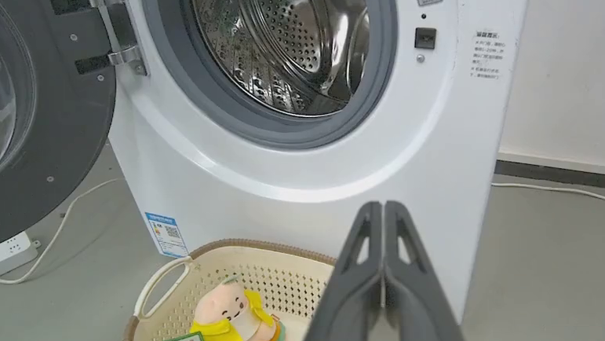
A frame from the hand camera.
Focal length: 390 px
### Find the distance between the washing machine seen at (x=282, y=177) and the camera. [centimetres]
About 59.8 cm.

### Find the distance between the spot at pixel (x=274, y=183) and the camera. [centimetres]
About 60.9 cm.

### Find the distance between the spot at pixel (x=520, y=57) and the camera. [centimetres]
About 82.3 cm.

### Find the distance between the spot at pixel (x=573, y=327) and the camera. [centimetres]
About 58.3 cm.

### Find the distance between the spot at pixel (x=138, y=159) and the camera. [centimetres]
About 69.3 cm.

